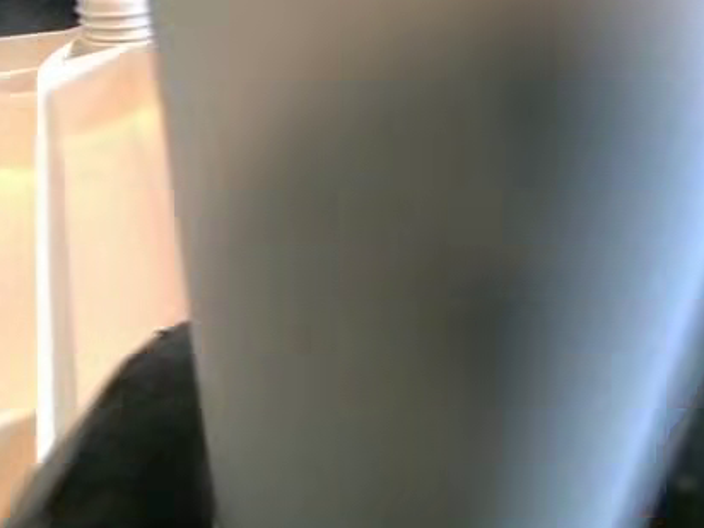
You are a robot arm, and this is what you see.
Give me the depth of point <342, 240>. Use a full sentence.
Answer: In this image, the depth of point <342, 240> is roughly 4.8 centimetres.
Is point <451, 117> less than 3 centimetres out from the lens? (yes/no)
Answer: No
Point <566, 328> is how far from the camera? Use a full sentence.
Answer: The distance between the camera and point <566, 328> comes out to 5.1 centimetres.
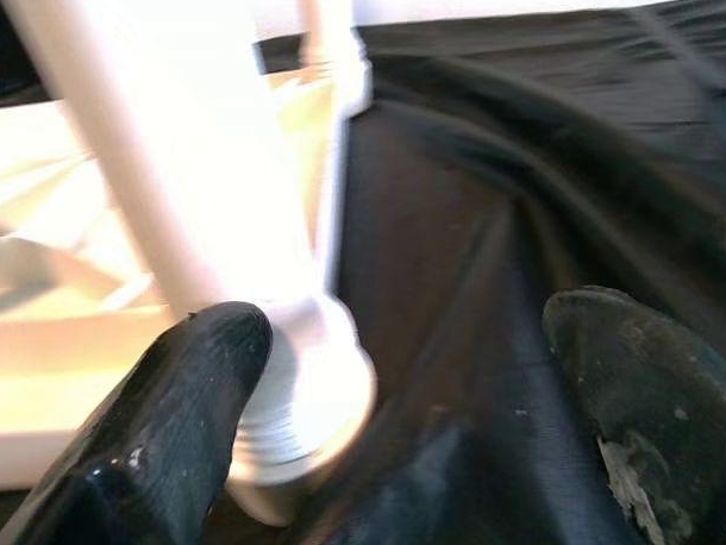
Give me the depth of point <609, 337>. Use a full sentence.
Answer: In this image, the depth of point <609, 337> is roughly 7.9 centimetres.
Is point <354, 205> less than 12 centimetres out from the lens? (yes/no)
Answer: No
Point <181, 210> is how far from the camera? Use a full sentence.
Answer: The distance between the camera and point <181, 210> comes out to 9.3 centimetres.
